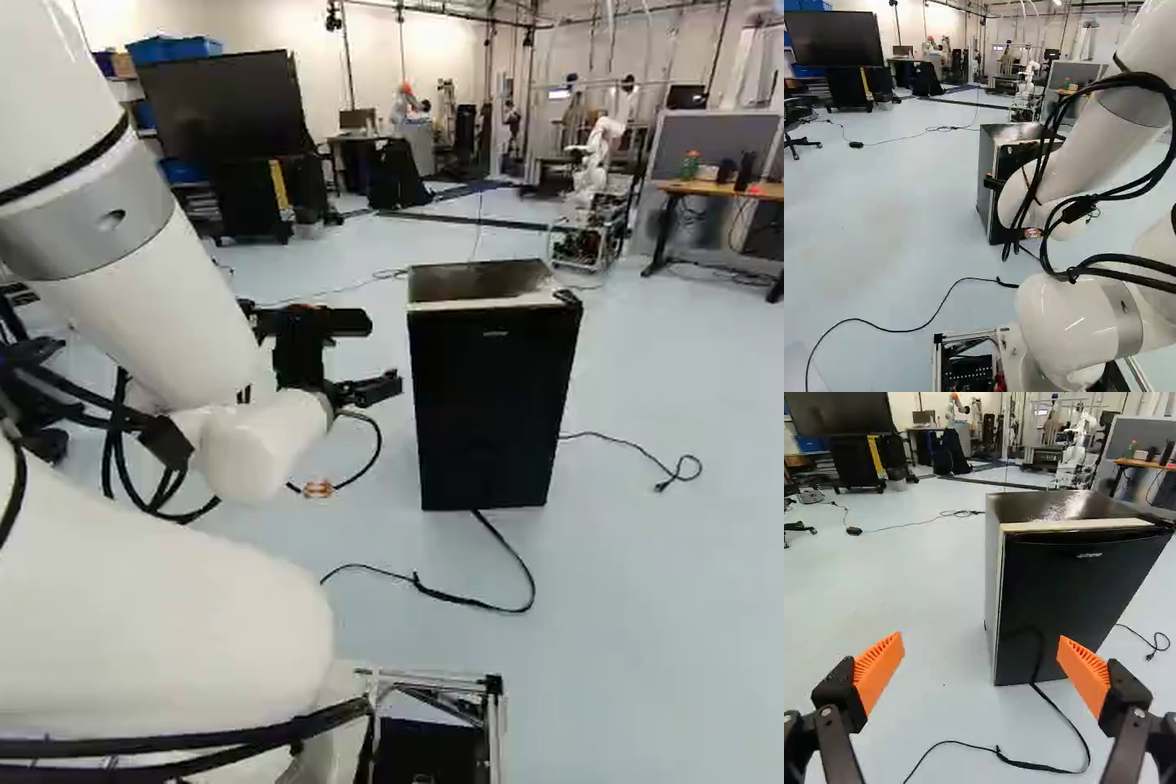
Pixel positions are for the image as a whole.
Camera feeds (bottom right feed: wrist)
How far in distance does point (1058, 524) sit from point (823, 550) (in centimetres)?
245.4

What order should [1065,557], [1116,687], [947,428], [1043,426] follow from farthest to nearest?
[1043,426], [947,428], [1065,557], [1116,687]

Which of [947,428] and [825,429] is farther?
[947,428]

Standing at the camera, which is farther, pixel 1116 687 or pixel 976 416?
pixel 976 416

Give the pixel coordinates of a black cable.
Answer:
(1048, 768)

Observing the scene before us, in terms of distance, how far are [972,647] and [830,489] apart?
4.927 meters

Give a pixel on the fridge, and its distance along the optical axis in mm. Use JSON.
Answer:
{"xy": [1074, 601], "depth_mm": 633}

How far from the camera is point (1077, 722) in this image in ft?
2.704

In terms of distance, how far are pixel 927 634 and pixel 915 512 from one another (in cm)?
239.5

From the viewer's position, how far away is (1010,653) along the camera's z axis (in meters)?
0.786

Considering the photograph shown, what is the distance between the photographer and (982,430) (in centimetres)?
622.5

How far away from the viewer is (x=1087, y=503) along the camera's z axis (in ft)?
2.240

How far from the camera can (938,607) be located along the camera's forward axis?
139.1 centimetres

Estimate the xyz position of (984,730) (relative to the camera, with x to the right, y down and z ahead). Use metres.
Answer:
(0.019, 0.607, 0.797)

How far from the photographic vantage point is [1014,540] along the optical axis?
493 millimetres

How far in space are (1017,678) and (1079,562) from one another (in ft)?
2.112

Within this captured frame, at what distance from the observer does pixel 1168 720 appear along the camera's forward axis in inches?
3.76

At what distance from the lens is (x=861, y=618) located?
131.4cm

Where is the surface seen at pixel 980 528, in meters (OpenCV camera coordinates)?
(0.005, -0.751, 2.537)
